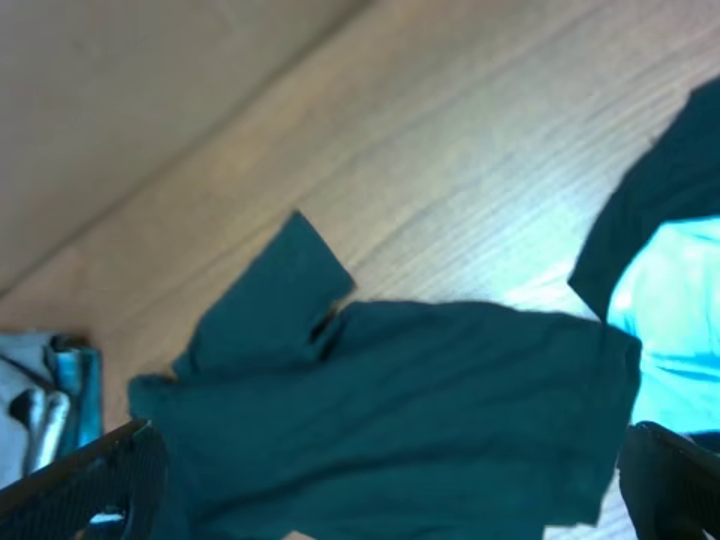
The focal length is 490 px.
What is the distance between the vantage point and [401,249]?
1.702 ft

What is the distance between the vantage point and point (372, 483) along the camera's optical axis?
49.5 centimetres

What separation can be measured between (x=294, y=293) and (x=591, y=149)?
349 millimetres

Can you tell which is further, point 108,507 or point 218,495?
point 218,495

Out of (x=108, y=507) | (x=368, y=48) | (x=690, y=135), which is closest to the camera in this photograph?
(x=108, y=507)

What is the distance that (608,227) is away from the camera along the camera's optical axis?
1.382ft

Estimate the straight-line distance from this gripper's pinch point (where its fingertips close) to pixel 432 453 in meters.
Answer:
0.414

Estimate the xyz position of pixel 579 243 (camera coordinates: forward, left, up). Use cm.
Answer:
(43.8, -20.4, 2.4)

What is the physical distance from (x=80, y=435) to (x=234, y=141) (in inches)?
17.24

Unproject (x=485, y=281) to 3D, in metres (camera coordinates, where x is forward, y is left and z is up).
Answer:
(0.474, -0.124, -0.011)

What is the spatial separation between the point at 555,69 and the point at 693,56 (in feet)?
0.389

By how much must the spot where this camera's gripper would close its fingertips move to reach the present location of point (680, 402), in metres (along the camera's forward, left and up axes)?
(0.278, -0.252, -0.072)

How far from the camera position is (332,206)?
0.564m

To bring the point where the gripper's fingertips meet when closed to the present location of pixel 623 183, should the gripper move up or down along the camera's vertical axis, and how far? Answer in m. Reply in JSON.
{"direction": "up", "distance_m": 0.112}

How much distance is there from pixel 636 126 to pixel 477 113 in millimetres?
152

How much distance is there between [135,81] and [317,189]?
0.731 feet

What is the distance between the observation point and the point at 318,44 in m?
0.601

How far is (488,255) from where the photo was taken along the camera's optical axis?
1.560ft

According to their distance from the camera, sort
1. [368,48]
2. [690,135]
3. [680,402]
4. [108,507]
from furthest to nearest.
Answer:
[368,48]
[690,135]
[680,402]
[108,507]

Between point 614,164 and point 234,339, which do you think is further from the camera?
point 234,339

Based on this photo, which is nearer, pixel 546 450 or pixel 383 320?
pixel 546 450

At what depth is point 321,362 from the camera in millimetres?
542

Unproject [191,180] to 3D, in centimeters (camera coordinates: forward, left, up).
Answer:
(66.9, 22.6, 12.0)

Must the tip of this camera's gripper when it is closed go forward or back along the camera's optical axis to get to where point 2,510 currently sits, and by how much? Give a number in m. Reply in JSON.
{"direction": "back", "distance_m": 0.033}

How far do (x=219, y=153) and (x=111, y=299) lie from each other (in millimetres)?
263

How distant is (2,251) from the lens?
2.369 ft

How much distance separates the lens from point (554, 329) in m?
0.436
